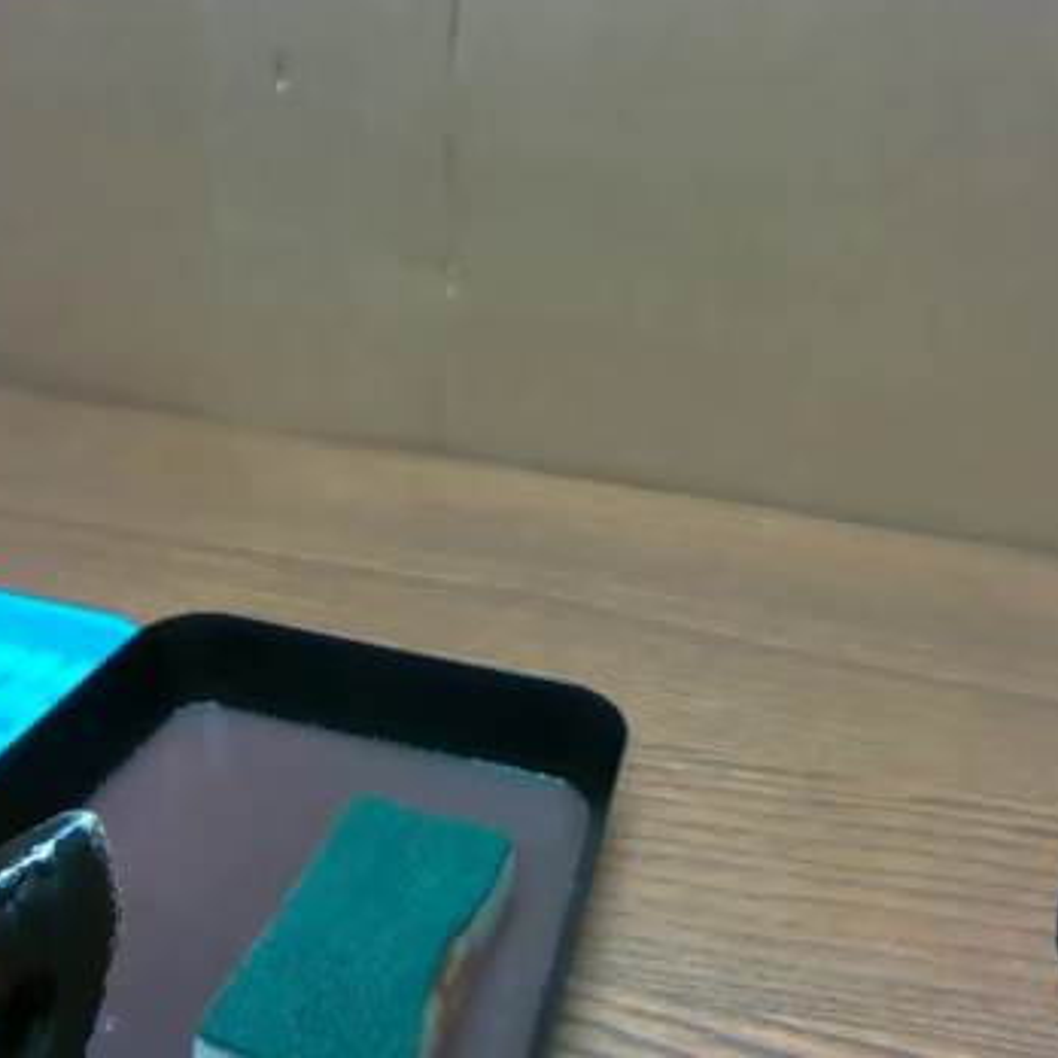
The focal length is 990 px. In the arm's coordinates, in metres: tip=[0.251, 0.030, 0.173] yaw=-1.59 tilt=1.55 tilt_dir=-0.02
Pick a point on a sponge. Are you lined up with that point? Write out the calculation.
Sponge: at (338, 992)
Where the gripper would land if it went straight down: below the picture
Gap right in the picture ≈ -0.047 m
Gap up in the picture ≈ 0.101 m
Picture right, in the arm's axes = (cos(yaw), sin(yaw)) = (cos(-1.59), sin(-1.59)) = (-0.019, -1.000)
Picture up, in the arm's axes = (-sin(yaw), cos(yaw)) = (1.000, -0.019)
Move = gap right × picture right + gap up × picture up = -0.047 × (-0.019, -1.000) + 0.101 × (1.000, -0.019) = (0.102, 0.045) m
Target = tip + move = (0.251, 0.030) + (0.102, 0.045) = (0.353, 0.075) m
Length of the move = √(0.102² + 0.045²) = 0.111 m
Lined up (within 0.02 m)? 0.111 ≥ 0.02, so no
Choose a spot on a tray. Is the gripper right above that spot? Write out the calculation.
Tray: at (244, 722)
Where the gripper would land if it went straight down: below the picture
Gap right in the picture ≈ -0.115 m
Gap up in the picture ≈ 0.238 m
Picture right, in the arm's axes = (cos(yaw), sin(yaw)) = (cos(-1.59), sin(-1.59)) = (-0.019, -1.000)
Picture up, in the arm's axes = (-sin(yaw), cos(yaw)) = (1.000, -0.019)
Move = gap right × picture right + gap up × picture up = -0.115 × (-0.019, -1.000) + 0.238 × (1.000, -0.019) = (0.240, 0.110) m
Target = tip + move = (0.251, 0.030) + (0.240, 0.110) = (0.491, 0.140) m
Length of the move = √(0.240² + 0.110²) = 0.264 m
Lined up (within 0.02 m)? 0.264 ≥ 0.02, so no
